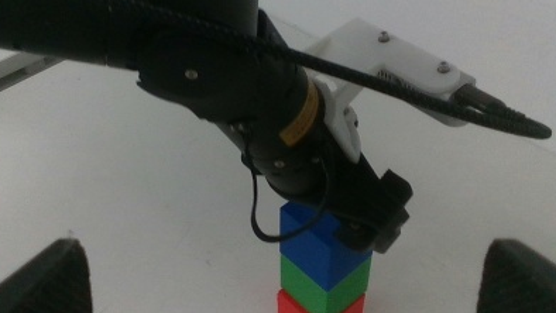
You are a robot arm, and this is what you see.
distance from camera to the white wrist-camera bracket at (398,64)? 37 cm
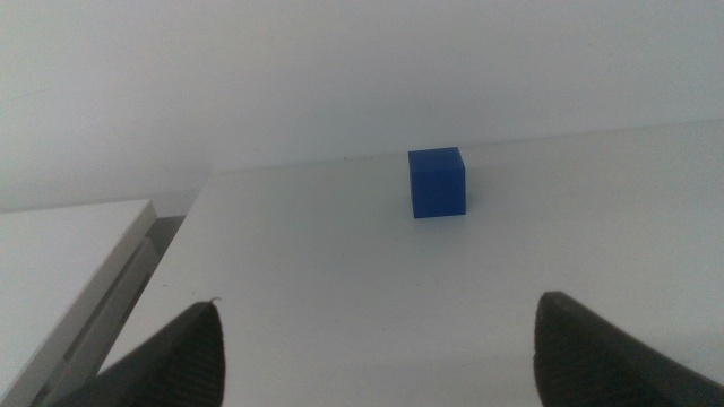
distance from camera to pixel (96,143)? 65 cm
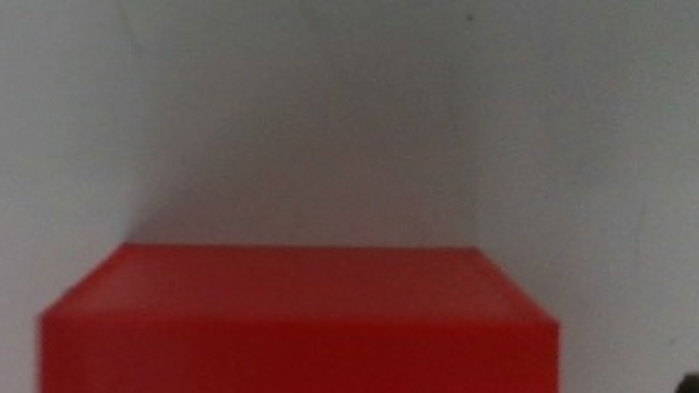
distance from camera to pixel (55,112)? 15 cm
